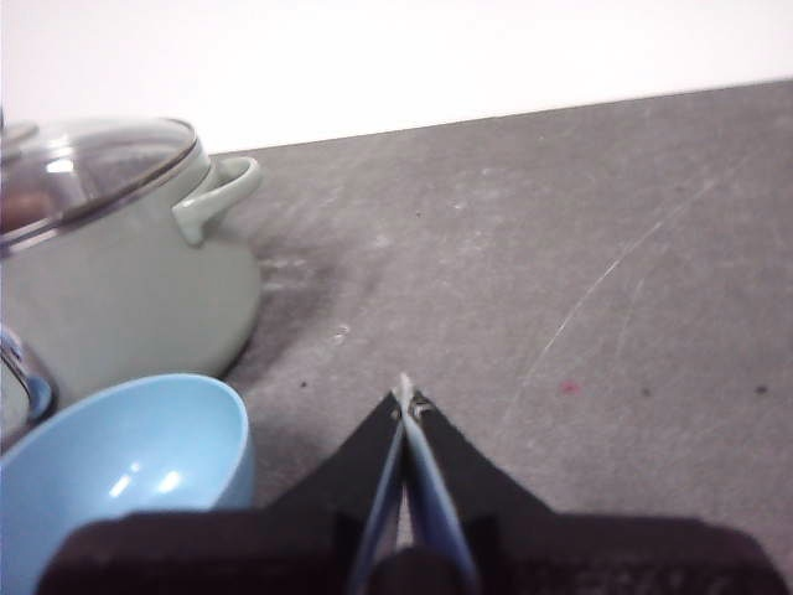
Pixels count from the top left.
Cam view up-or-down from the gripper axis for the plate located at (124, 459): Down
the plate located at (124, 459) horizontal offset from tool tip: Left 143 millimeters
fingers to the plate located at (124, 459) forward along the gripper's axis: 122 millimeters
